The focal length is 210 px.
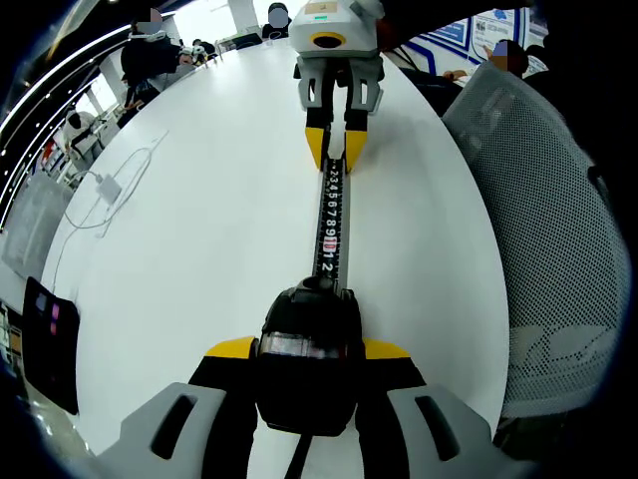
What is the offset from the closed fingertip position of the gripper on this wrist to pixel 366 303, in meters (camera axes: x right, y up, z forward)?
(0.039, 0.009, 0.047)

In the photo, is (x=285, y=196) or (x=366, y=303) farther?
(x=285, y=196)

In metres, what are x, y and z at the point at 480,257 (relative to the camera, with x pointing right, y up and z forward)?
(0.170, -0.016, 0.164)

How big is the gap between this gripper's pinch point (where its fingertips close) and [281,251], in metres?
0.097

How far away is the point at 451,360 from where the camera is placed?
129 mm

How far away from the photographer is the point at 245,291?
0.177 meters

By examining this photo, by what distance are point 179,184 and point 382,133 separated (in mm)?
305

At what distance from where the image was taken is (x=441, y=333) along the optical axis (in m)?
0.141

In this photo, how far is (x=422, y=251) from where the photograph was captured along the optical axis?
0.176 meters

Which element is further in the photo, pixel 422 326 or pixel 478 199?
pixel 478 199

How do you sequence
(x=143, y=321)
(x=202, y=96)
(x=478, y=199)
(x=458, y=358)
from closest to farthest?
1. (x=458, y=358)
2. (x=143, y=321)
3. (x=478, y=199)
4. (x=202, y=96)

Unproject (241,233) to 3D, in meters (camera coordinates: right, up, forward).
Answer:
(-0.073, 0.009, 0.206)

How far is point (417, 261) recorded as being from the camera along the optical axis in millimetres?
173

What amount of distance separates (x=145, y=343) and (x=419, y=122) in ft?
1.590

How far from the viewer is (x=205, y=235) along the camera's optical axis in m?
0.211

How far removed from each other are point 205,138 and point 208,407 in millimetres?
397

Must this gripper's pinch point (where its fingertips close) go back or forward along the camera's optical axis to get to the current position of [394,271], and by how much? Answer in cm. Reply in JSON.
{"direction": "forward", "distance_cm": 5.6}

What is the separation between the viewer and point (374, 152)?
24.2 centimetres

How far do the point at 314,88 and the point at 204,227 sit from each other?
0.634 ft

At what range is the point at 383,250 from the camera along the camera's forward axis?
7.13 inches

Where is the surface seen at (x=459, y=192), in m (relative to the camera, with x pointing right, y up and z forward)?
(0.172, 0.059, 0.202)

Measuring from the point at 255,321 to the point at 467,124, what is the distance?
1.270 ft

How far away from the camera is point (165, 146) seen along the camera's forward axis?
338 millimetres

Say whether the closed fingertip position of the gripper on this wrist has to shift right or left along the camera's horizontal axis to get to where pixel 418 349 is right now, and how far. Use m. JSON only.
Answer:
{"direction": "right", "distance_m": 0.080}

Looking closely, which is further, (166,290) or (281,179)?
(281,179)

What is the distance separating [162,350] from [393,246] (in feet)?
0.823

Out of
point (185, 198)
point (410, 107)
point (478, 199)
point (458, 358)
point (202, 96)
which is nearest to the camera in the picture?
point (458, 358)
